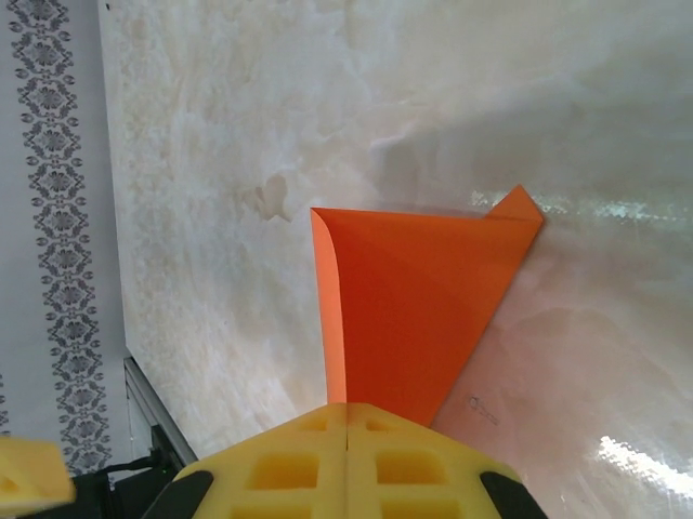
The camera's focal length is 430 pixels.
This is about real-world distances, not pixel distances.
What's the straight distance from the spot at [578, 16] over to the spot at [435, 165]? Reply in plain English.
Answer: From the spot at [578, 16] to the spot at [435, 165] it is 6 cm.
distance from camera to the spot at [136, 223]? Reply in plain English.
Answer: The distance between the camera and the spot at [136, 223] comes out to 53 cm.
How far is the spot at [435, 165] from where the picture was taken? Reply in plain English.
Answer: The camera is separated from the spot at [435, 165] by 15 cm.
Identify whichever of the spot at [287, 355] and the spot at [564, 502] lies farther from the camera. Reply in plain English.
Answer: Seen from the camera, of the spot at [287, 355] and the spot at [564, 502] the further one is the spot at [287, 355].
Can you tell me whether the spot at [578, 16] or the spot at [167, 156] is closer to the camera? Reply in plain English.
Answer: Between the spot at [578, 16] and the spot at [167, 156], the one closer to the camera is the spot at [578, 16].
